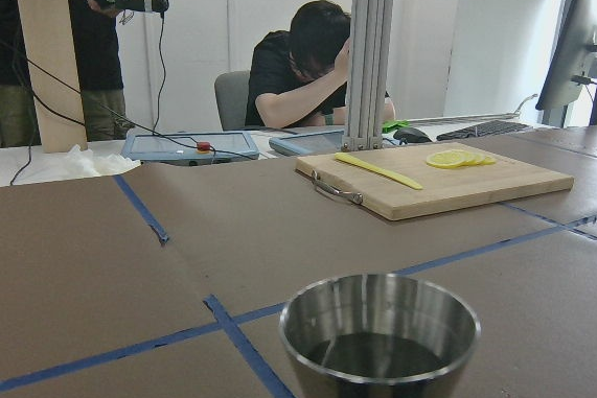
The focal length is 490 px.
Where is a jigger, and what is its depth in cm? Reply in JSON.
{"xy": [380, 344], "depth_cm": 20.9}
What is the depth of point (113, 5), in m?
1.24
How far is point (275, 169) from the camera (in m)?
0.71
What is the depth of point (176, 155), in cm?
105.0
